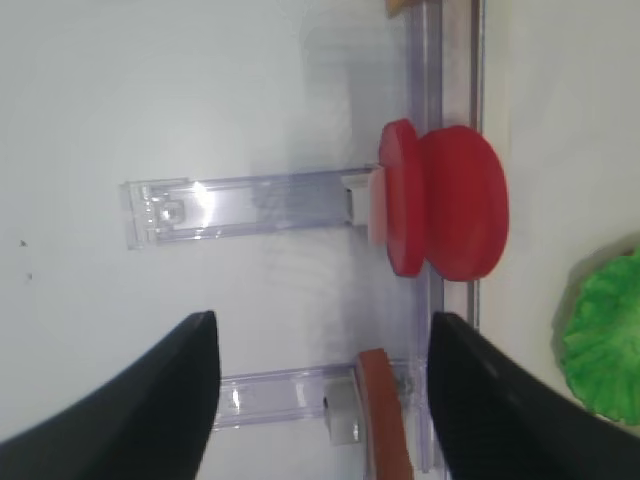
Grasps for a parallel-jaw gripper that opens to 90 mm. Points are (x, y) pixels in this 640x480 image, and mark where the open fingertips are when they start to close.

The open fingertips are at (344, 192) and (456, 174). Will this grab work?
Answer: Yes

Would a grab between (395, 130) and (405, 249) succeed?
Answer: No

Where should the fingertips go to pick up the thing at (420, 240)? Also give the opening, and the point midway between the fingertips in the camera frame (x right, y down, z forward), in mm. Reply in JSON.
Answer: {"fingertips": [[343, 249], [459, 157]], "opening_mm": 71, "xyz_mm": [39, -7, 240]}

